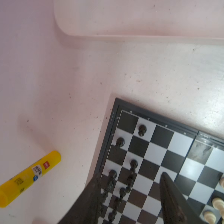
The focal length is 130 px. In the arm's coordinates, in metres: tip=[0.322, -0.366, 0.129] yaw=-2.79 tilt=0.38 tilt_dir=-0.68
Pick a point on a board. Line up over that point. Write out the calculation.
Board: at (162, 147)
Going straight down, the gripper lands at: (141, 136)
Error right in the picture ≈ 0.031 m
Error up in the picture ≈ -0.014 m
Picture right, in the arm's axes = (cos(yaw), sin(yaw)) = (cos(-2.79), sin(-2.79)) = (-0.939, -0.344)
Picture up, in the arm's axes = (-sin(yaw), cos(yaw)) = (0.344, -0.939)
Move = error right × picture right + error up × picture up = 0.031 × (-0.939, -0.344) + (-0.014) × (0.344, -0.939) = (-0.034, 0.002) m
Target = tip + move = (0.322, -0.366) + (-0.034, 0.002) = (0.288, -0.364) m
Distance to move = √((-0.034)² + 0.002²) = 0.034 m
Lined up already (within 0.02 m)? 0.034 ≥ 0.02, so no
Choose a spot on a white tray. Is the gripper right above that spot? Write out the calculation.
White tray: at (162, 19)
Going straight down, the gripper lands at: (141, 136)
Error right in the picture ≈ 0.026 m
Error up in the picture ≈ 0.157 m
Picture right, in the arm's axes = (cos(yaw), sin(yaw)) = (cos(-2.79), sin(-2.79)) = (-0.939, -0.344)
Picture up, in the arm's axes = (-sin(yaw), cos(yaw)) = (0.344, -0.939)
Move = error right × picture right + error up × picture up = 0.026 × (-0.939, -0.344) + 0.157 × (0.344, -0.939) = (0.030, -0.156) m
Target = tip + move = (0.322, -0.366) + (0.030, -0.156) = (0.352, -0.522) m
Distance to move = √(0.030² + (-0.156)²) = 0.159 m
Lined up (within 0.02 m)? 0.159 ≥ 0.02, so no
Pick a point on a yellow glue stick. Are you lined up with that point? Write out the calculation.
Yellow glue stick: at (26, 179)
Going straight down, the gripper lands at: (141, 136)
Error right in the picture ≈ -0.162 m
Error up in the picture ≈ -0.055 m
Picture right, in the arm's axes = (cos(yaw), sin(yaw)) = (cos(-2.79), sin(-2.79)) = (-0.939, -0.344)
Picture up, in the arm's axes = (-sin(yaw), cos(yaw)) = (0.344, -0.939)
Move = error right × picture right + error up × picture up = -0.162 × (-0.939, -0.344) + (-0.055) × (0.344, -0.939) = (0.133, 0.107) m
Target = tip + move = (0.322, -0.366) + (0.133, 0.107) = (0.455, -0.259) m
Distance to move = √(0.133² + 0.107²) = 0.171 m
Lined up (within 0.02 m)? 0.171 ≥ 0.02, so no
